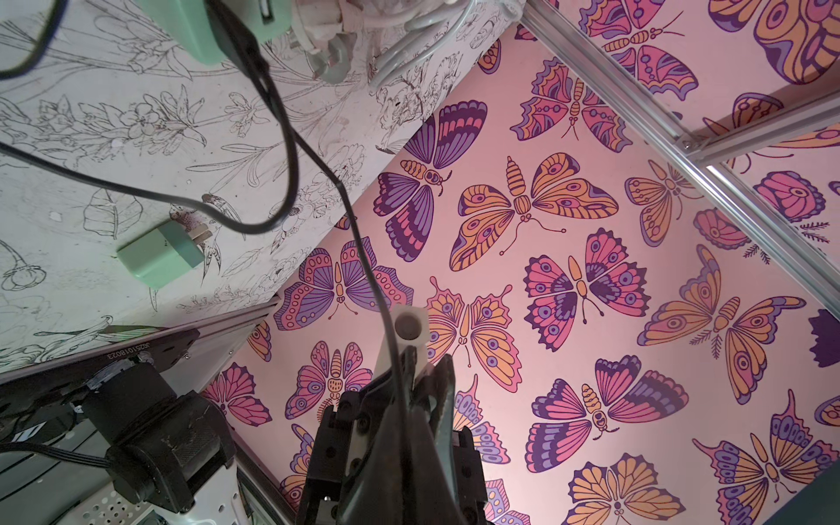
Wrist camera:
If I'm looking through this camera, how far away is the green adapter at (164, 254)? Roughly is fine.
23 centimeters
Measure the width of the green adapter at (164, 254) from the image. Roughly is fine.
4 centimeters
